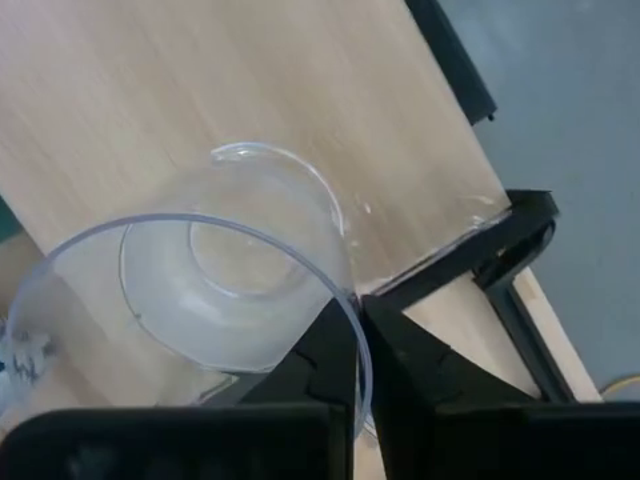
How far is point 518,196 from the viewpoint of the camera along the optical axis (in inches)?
8.34

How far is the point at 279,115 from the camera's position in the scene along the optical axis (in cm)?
19.7

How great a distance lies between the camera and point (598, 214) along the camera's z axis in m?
1.267

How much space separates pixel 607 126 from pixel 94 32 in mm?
1414

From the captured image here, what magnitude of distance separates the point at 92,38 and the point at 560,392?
0.421 m

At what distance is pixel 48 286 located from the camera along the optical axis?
18.7 centimetres

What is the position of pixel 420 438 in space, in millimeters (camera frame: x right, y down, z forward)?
(15, 30, 67)

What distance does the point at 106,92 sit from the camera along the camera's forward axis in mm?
190

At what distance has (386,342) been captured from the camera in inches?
3.21

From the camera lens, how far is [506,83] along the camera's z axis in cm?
118.5

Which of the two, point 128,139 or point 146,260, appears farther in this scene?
point 128,139

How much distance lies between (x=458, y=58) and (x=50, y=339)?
657 millimetres

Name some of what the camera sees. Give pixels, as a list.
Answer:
- clear glass (202,300)

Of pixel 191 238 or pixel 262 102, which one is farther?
pixel 262 102

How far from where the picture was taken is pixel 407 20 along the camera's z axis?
0.641ft

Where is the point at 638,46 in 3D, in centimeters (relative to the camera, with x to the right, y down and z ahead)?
(90.1, -54.9, 120.4)

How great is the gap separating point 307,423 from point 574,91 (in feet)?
4.729

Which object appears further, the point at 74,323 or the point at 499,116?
the point at 499,116
